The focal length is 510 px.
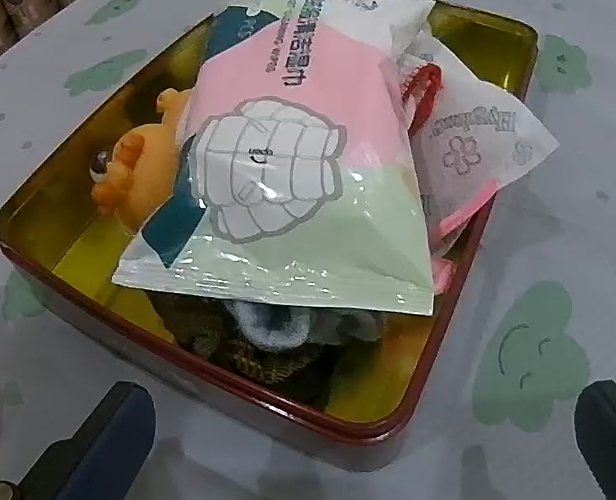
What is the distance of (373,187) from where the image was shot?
138mm

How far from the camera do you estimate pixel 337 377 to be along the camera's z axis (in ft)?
0.61

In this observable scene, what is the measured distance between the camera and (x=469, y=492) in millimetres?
156

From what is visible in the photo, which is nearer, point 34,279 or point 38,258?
point 34,279

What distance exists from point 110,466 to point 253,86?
0.403ft

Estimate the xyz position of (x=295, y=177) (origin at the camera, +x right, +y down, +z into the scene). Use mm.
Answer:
(-4, -20, 141)

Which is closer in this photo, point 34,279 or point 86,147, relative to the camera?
point 34,279

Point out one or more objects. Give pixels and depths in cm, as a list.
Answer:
- orange big-eyed toy [136, 172]: 19.0 cm
- white tissue pack [484, 133]: 16.3 cm

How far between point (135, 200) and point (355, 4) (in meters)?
0.11

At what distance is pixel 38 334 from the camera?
0.668 ft

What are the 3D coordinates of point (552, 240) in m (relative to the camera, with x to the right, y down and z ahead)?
(0.112, -0.004, 0.213)

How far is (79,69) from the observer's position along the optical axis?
13.55 inches

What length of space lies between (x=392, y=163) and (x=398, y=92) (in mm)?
27

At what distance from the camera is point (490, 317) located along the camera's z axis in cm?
19.5

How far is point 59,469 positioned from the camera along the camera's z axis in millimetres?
73

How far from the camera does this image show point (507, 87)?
0.878 ft

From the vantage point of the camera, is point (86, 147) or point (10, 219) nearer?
point (10, 219)

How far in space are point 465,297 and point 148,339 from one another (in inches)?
4.95
